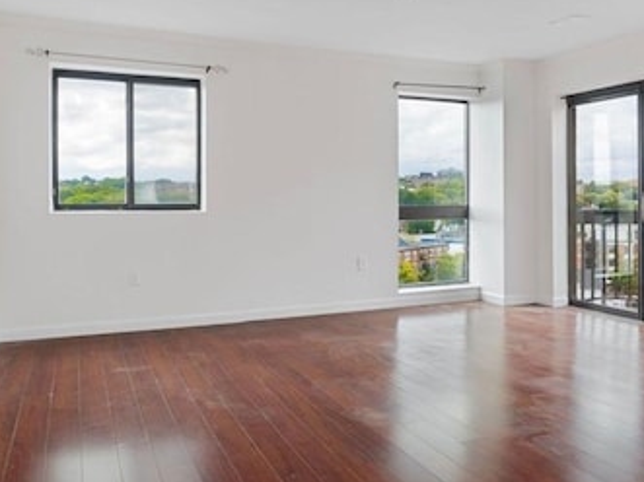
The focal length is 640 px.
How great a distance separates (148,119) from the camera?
17.3 feet

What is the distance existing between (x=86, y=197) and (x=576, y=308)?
4.42 metres

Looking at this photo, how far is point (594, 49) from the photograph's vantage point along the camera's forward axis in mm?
5343

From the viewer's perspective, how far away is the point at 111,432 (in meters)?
3.02

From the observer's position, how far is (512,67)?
595cm

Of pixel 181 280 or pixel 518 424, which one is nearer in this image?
pixel 518 424

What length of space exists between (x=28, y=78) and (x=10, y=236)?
1162 mm

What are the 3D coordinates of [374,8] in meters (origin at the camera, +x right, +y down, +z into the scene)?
(0.37, -1.63, 4.33)

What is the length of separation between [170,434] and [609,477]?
1.85 metres

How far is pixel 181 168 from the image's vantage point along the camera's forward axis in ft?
17.7

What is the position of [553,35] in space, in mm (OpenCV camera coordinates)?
(1919, -1700, 5033)

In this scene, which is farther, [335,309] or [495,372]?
[335,309]

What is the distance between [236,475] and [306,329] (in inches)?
105

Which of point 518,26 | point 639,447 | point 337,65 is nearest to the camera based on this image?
point 639,447

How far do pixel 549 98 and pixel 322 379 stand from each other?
3.75 m

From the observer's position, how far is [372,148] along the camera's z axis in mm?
5904

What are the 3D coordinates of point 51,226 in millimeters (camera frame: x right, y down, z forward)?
(-2001, -122, 4944)

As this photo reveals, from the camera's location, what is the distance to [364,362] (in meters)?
4.14

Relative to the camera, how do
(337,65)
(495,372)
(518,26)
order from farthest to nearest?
1. (337,65)
2. (518,26)
3. (495,372)

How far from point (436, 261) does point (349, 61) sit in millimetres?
2186

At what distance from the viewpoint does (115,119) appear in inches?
205

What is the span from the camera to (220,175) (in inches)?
211
